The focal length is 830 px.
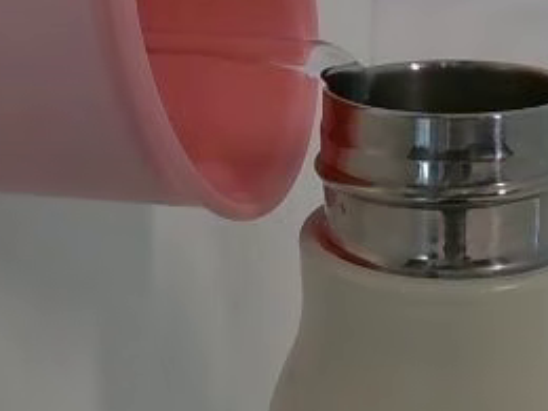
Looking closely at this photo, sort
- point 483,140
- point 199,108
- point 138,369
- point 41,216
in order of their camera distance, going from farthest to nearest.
1. point 138,369
2. point 41,216
3. point 199,108
4. point 483,140

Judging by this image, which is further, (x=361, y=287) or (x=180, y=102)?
(x=180, y=102)

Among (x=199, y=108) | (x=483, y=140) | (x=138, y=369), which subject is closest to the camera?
(x=483, y=140)

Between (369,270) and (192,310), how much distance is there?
18.1 centimetres

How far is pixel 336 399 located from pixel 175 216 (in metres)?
0.17

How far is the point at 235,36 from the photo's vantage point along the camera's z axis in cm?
16.8

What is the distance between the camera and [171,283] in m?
0.28

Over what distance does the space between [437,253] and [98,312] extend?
0.494ft

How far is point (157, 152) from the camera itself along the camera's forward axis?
0.12m

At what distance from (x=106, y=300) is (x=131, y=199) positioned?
0.373ft

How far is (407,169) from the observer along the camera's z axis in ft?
0.36

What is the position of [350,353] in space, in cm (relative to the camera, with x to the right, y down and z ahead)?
(1.1, 2.1, 11.8)

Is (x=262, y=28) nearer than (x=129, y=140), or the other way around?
(x=129, y=140)

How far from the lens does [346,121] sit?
0.380 feet

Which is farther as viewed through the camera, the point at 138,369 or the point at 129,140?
the point at 138,369

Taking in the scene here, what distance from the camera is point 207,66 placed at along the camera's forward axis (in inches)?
6.66

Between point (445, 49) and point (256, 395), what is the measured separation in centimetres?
23.9

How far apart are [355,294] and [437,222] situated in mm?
16

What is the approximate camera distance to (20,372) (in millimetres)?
210

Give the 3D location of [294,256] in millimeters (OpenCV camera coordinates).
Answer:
(9, 23, 370)

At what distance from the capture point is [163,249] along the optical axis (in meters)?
0.27

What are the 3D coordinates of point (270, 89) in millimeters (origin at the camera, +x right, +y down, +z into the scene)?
(0, -22, 166)

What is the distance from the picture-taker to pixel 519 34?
0.45m
